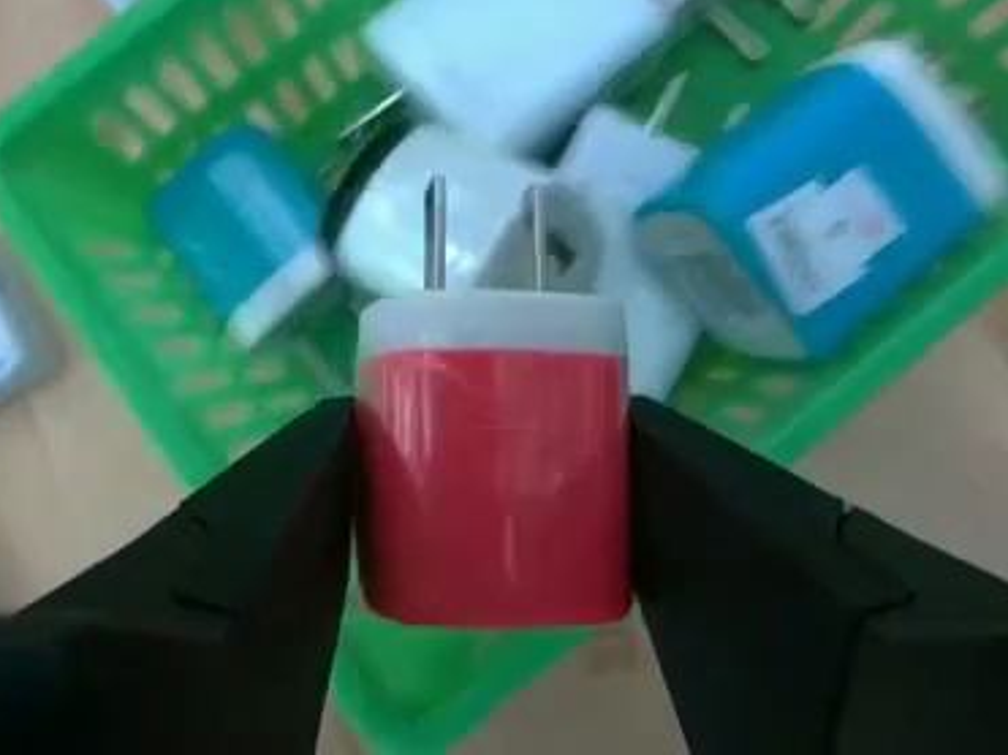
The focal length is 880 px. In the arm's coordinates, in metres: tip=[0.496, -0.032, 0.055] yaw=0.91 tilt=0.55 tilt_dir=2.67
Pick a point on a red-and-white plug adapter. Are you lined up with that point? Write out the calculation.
Red-and-white plug adapter: pixel (490, 452)
Going straight down, the gripper lands at: (491, 429)
Error right in the image ≈ 0.001 m
Error up in the image ≈ -0.003 m
Image right, in the arm's axes = (cos(yaw), sin(yaw)) = (cos(0.91), sin(0.91)) = (0.614, 0.790)
Image up, in the arm's axes = (-sin(yaw), cos(yaw)) = (-0.790, 0.614)
Move = error right × image right + error up × image up = 0.001 × (0.614, 0.790) + (-0.003) × (-0.790, 0.614) = (0.003, -0.001) m
Target = tip + move = (0.496, -0.032) + (0.003, -0.001) = (0.499, -0.033) m
Distance to move = √(0.003² + (-0.001)²) = 0.003 m
Lined up (within 0.02 m)? 0.003 < 0.02, so yes
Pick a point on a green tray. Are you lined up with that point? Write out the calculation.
Green tray: pixel (91, 120)
Going straight down, the gripper lands at: (491, 429)
Error right in the image ≈ -0.063 m
Error up in the image ≈ 0.049 m
Image right, in the arm's axes = (cos(yaw), sin(yaw)) = (cos(0.91), sin(0.91)) = (0.614, 0.790)
Image up, in the arm's axes = (-sin(yaw), cos(yaw)) = (-0.790, 0.614)
Move = error right × image right + error up × image up = -0.063 × (0.614, 0.790) + 0.049 × (-0.790, 0.614) = (-0.077, -0.020) m
Target = tip + move = (0.496, -0.032) + (-0.077, -0.020) = (0.419, -0.052) m
Distance to move = √((-0.077)² + (-0.020)²) = 0.080 m
Lined up (within 0.02 m)? 0.080 ≥ 0.02, so no
